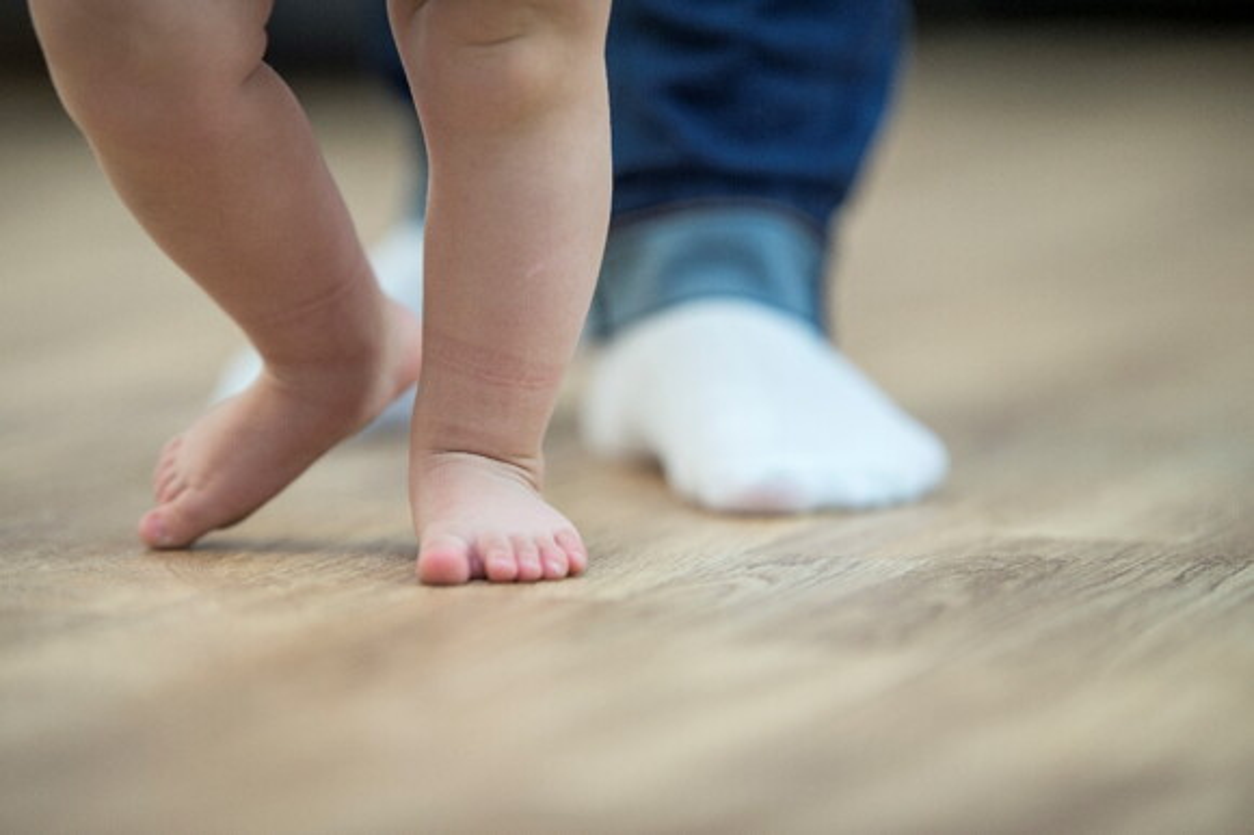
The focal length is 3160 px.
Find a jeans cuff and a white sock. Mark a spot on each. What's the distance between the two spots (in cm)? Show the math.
Jeans cuff: pixel (710, 262), depth ≈ 141.1 cm
White sock: pixel (755, 416), depth ≈ 128.9 cm
Gap across the image ≈ 7.0 cm
Depth gap = 141.1 - 128.9 = 12.2 cm
Total distance = √(gap across the image² + depth gap²) = √(7.0² + 12.2²) = 14.1 cm
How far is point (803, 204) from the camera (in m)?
1.44
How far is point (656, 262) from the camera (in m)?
1.42
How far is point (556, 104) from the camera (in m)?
1.08
